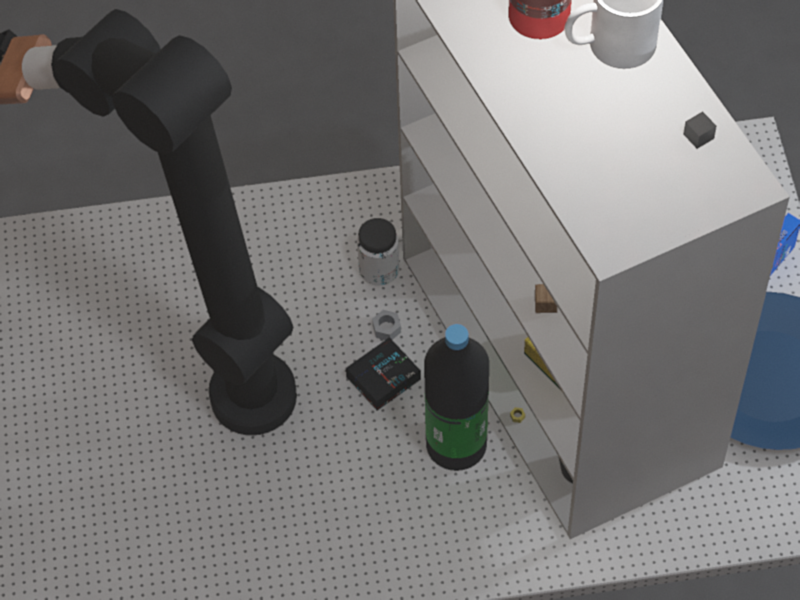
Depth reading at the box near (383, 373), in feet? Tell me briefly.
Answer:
Looks like 9.9 feet.
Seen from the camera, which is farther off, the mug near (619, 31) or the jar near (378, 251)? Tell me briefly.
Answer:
That's the jar.
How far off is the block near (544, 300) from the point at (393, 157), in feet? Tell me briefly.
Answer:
Roughly 5.3 feet in a straight line.
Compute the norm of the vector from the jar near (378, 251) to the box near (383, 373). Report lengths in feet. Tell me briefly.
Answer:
My estimate is 0.6 feet.
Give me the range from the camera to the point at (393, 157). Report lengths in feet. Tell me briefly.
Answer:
About 13.9 feet from the camera.
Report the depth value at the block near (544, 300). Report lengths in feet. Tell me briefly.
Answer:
8.7 feet from the camera.
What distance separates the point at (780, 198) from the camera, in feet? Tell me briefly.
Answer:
About 7.7 feet from the camera.
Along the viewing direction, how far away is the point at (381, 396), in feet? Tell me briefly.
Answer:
Looks like 9.8 feet.
